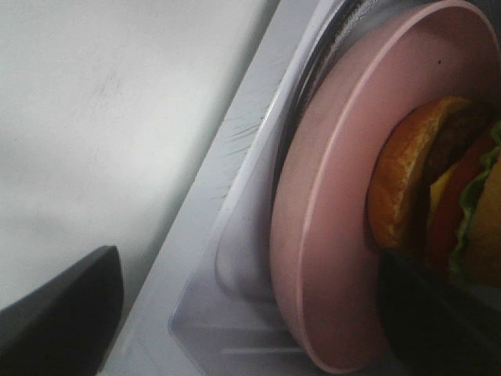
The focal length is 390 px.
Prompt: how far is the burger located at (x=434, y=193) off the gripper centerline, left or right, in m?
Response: 0.098 m right.

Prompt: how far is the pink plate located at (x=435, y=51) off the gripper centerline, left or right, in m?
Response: 0.109 m right.

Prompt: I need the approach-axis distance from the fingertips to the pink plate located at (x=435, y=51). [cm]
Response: 13.3 cm.

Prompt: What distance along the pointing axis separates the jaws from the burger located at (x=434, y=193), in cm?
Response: 8.7 cm.

